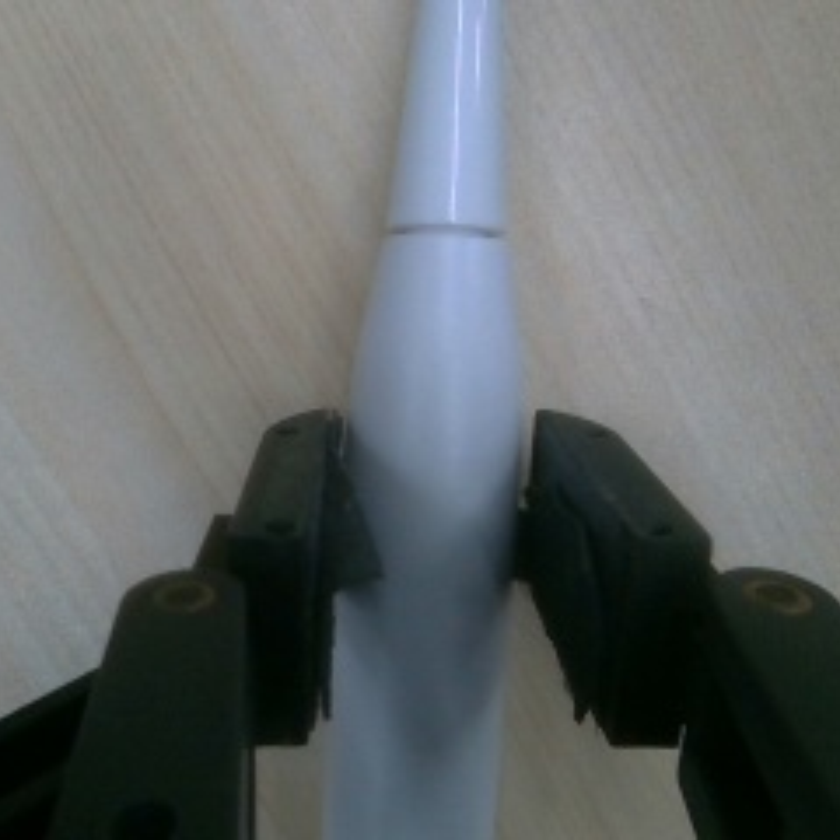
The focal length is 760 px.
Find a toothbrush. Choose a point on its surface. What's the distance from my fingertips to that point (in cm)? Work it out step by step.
Where the fingertips would meet: pixel (422, 464), depth ~ 11.2 cm
Toothbrush: pixel (432, 400), depth ~ 8.5 cm
Ahead = object depth - fingertip depth = 8.5 - 11.2 = -2.7 cm
Right of the fingertips ~ -0.1 cm
Down from the fingertips ~ -0.9 cm
Straight-line distance = sqrt(ahead**2 + right**2 + down**2) = sqrt((-2.7)**2 + (-0.1)**2 + (-0.9)**2) = 2.8 cm
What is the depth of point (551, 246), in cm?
11.8
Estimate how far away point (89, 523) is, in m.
0.124
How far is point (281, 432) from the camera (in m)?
0.094
